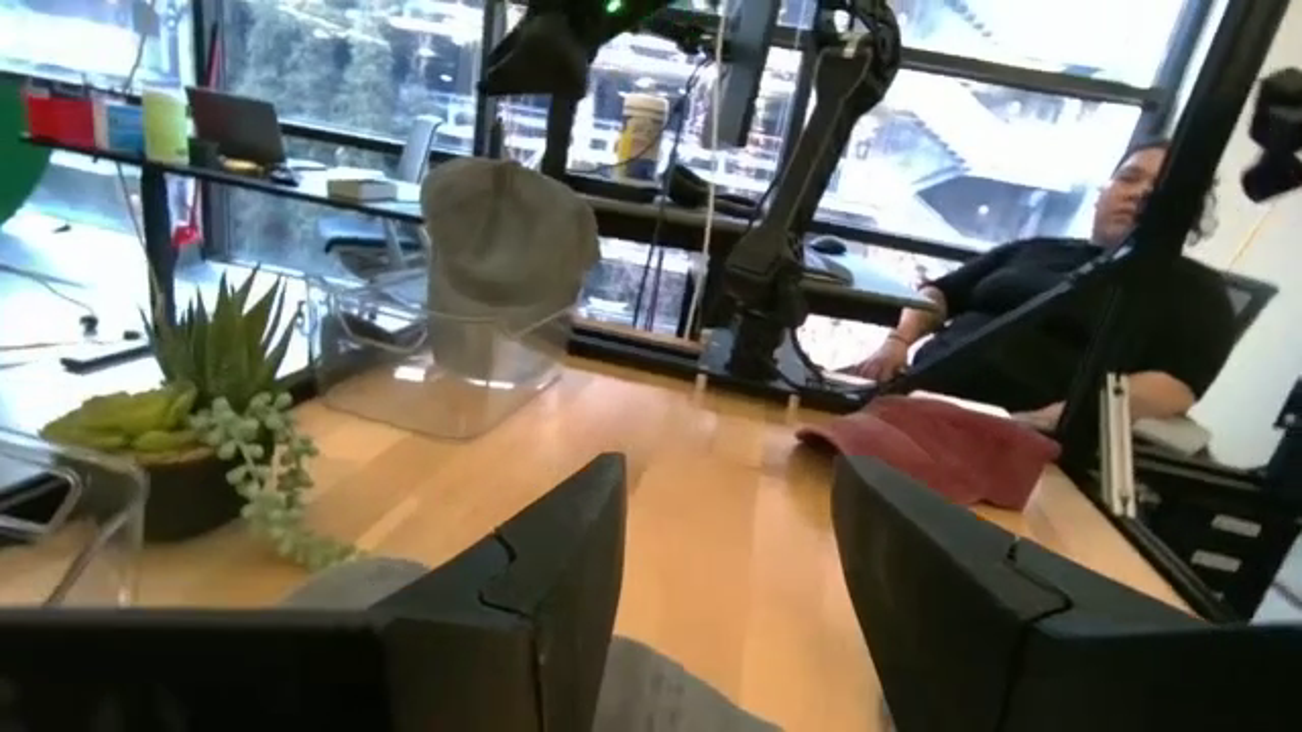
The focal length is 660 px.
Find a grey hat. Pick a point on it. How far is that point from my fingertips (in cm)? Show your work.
Where the fingertips would meet: pixel (718, 487), depth ≈ 11.0 cm
Grey hat: pixel (509, 220), depth ≈ 62.8 cm
Ahead = object depth - fingertip depth = 62.8 - 11.0 = 51.8 cm
Right of the fingertips ≈ -15.1 cm
Down from the fingertips ≈ -16.3 cm
Distance = √(ahead² + right² + down²) = √(51.8² + (-15.1)² + (-16.3)²) = 56.4 cm
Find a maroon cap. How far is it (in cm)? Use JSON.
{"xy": [969, 454], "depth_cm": 59.5}
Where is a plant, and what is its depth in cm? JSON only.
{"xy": [218, 352], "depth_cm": 36.5}
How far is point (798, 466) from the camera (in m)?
0.600
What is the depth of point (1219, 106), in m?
0.612
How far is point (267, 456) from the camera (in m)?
0.370
